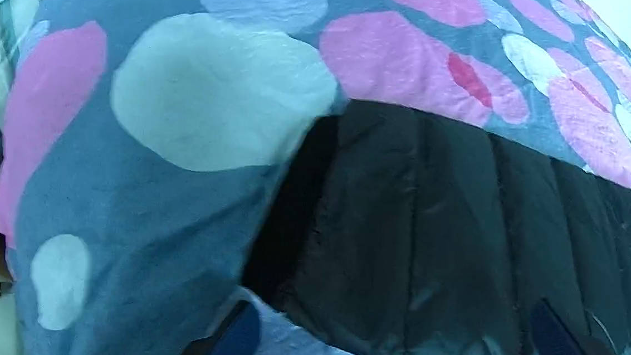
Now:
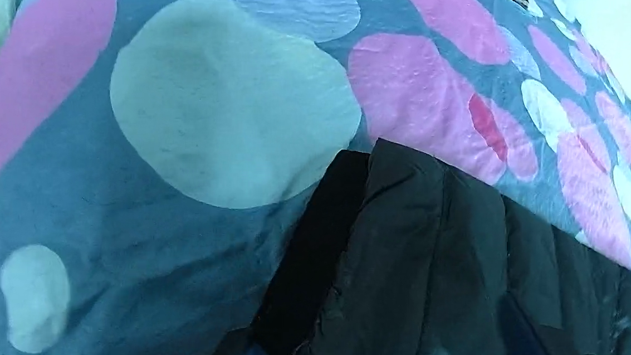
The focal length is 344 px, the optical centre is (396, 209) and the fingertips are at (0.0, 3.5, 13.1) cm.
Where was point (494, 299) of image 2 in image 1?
[488, 229]
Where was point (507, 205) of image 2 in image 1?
[493, 141]
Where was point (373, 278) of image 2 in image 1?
[354, 220]
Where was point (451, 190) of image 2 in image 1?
[428, 133]
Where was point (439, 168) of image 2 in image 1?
[412, 115]
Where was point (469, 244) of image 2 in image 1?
[453, 179]
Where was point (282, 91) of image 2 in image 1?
[260, 76]
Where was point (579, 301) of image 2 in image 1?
[591, 227]
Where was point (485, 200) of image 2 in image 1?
[468, 138]
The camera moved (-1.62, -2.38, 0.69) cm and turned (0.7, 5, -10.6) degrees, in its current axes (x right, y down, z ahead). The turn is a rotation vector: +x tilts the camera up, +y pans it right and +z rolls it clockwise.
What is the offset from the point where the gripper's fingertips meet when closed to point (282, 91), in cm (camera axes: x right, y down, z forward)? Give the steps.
In image 1: (260, 76)
Lens distortion: too large to triangulate
Depth ≈ 13.7 cm
Right of the camera ≈ -5.0 cm
Down from the camera ≈ -5.1 cm
From the fingertips = (right, down, depth) − fingertips = (-5.0, -5.1, 13.7) − (0.0, 3.5, 13.1) = (-5.0, -8.6, 0.6) cm
Between the fingers? no
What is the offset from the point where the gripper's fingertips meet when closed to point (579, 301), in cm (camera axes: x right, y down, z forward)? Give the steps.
In image 1: (591, 227)
Lens distortion: too large to triangulate
Depth ≈ 18.5 cm
Right of the camera ≈ 11.3 cm
Down from the camera ≈ 5.7 cm
From the fingertips = (right, down, depth) − fingertips = (11.3, 5.7, 18.5) − (0.0, 3.5, 13.1) = (11.3, 2.2, 5.4) cm
Between the fingers? no
